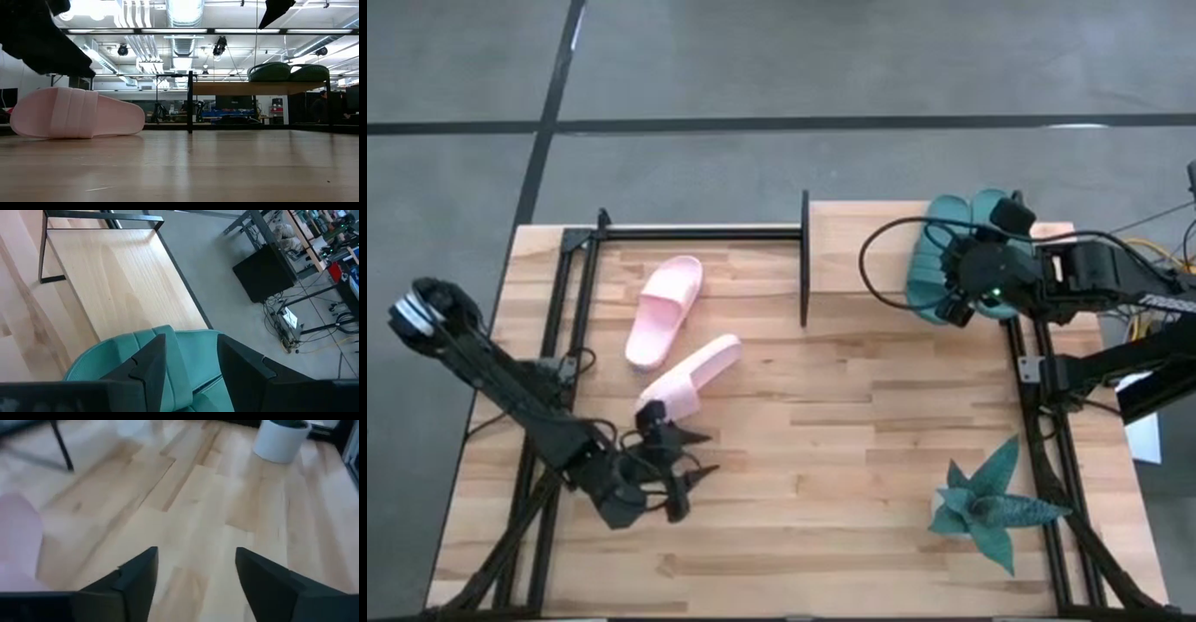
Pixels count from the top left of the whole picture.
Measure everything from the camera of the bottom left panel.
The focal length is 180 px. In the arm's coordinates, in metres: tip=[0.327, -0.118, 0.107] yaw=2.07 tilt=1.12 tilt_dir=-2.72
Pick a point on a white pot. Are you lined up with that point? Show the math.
White pot: at (280, 440)
Where the gripper would land, going straight down: (176, 613)
Offset right in the image ≈ 0.208 m
Offset up in the image ≈ 0.330 m
Image right, in the arm's axes = (cos(yaw), sin(yaw)) = (cos(2.07), sin(2.07)) = (-0.479, 0.878)
Image up, in the arm's axes = (-sin(yaw), cos(yaw)) = (-0.878, -0.479)
Move = offset right × image right + offset up × image up = 0.208 × (-0.479, 0.878) + 0.330 × (-0.878, -0.479) = (-0.389, 0.025) m
Target = tip + move = (0.327, -0.118) + (-0.389, 0.025) = (-0.062, -0.093) m
Length of the move = √((-0.389)² + 0.025²) = 0.390 m
Lined up (within 0.02 m)? 0.390 ≥ 0.02, so no
